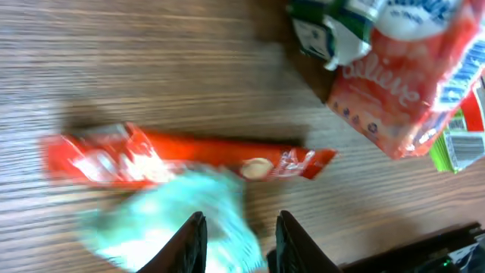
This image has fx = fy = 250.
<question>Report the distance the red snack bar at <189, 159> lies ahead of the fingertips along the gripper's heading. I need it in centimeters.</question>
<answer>About 4.2 cm</answer>
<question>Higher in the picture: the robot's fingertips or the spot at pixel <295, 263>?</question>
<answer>The robot's fingertips</answer>
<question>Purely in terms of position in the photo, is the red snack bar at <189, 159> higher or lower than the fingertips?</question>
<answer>Higher</answer>
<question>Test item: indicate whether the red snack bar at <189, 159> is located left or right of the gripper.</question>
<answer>Left</answer>
